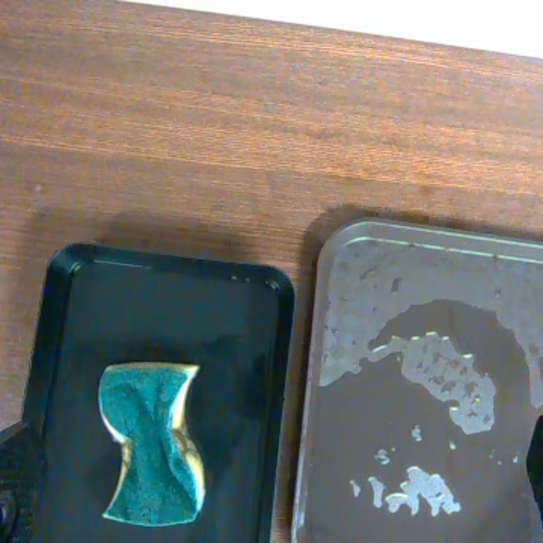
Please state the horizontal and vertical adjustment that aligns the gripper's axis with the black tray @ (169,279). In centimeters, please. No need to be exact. Left by 10 cm, down by 11 cm.
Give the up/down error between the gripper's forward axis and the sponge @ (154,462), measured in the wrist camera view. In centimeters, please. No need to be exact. Down by 21 cm.
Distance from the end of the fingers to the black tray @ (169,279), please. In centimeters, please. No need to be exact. Around 33 cm.
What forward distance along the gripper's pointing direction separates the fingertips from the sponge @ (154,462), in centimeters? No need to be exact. Around 19 cm.
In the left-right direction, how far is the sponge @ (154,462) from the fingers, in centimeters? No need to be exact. Left by 10 cm.
